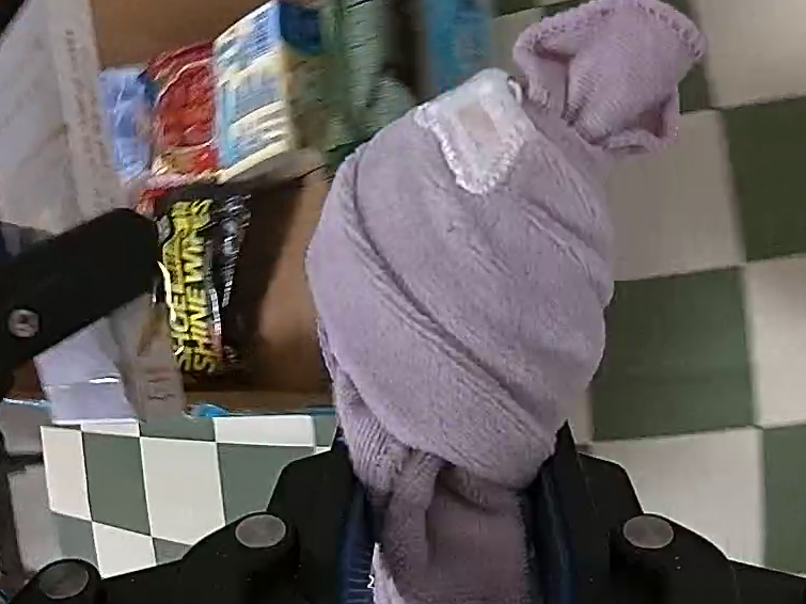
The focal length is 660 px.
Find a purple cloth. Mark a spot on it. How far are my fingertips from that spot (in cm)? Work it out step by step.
Where the fingertips would meet: at (455, 416), depth: about 12.9 cm
Purple cloth: at (462, 303), depth: about 8.5 cm
Forward = object depth - fingertip depth = 8.5 - 12.9 = -4.4 cm
Right of the fingertips: about 0.0 cm
Down from the fingertips: about -2.7 cm
Straight-line distance = sqrt(forward^2 + right^2 + down^2) = sqrt((-4.4)^2 + 0.0^2 + (-2.7)^2) = 5.2 cm
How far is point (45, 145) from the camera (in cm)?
12.9
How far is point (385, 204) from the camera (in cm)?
8.8
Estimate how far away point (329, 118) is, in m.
0.342
